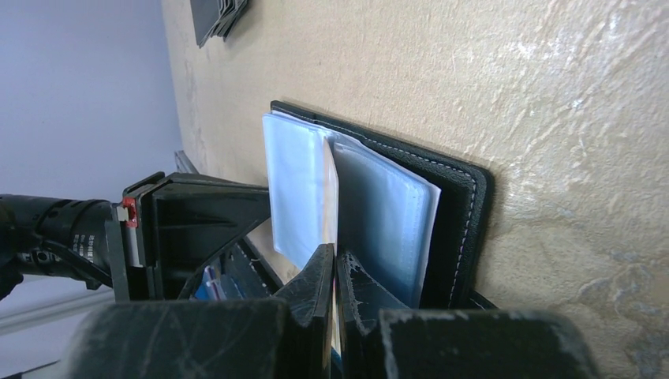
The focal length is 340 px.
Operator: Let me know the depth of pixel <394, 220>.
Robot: 12.4 cm
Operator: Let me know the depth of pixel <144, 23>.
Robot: 64.2 cm
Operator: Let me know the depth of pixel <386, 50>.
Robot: 12.6 cm
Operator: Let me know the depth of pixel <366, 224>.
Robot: 14.1 cm
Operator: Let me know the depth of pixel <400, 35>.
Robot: 11.9 cm
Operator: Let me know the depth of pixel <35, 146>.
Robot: 61.6 cm
